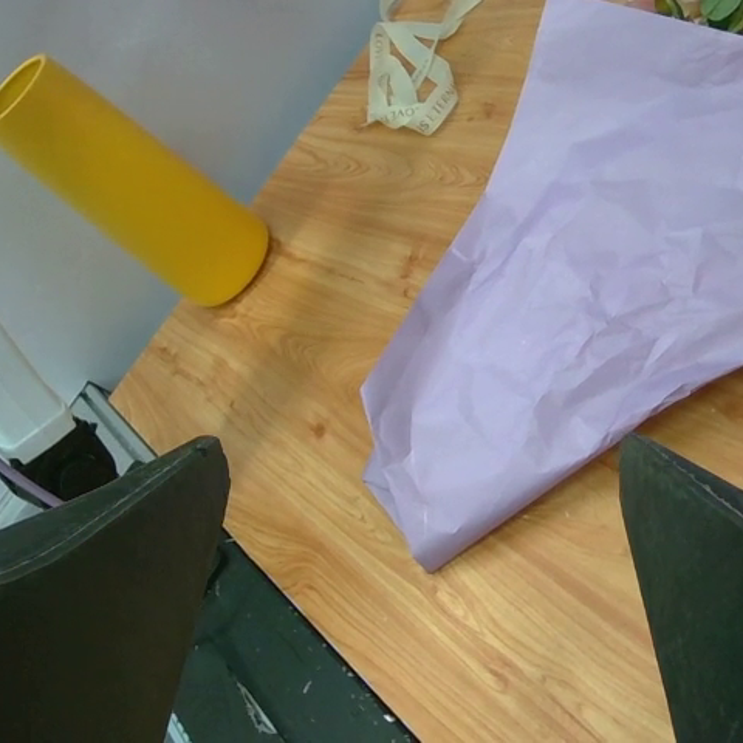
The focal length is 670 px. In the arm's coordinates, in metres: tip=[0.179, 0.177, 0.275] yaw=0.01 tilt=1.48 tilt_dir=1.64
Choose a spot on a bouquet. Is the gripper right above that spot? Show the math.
Bouquet: at (737, 177)
Going straight down, the gripper lands at: (683, 650)
Error right in the image ≈ 0.094 m
Error up in the image ≈ 0.219 m
Image right, in the arm's axes = (cos(yaw), sin(yaw)) = (cos(0.01), sin(0.01)) = (1.000, 0.010)
Image up, in the arm's axes = (-sin(yaw), cos(yaw)) = (-0.010, 1.000)
Move = error right * image right + error up * image up = 0.094 * (1.000, 0.010) + 0.219 * (-0.010, 1.000) = (0.092, 0.220) m
Goal = tip + move = (0.179, 0.177) + (0.092, 0.220) = (0.271, 0.397) m
Length of the move = sqrt(0.092^2 + 0.220^2) = 0.238 m
Lined up (within 0.02 m)? 0.238 >= 0.02, so no
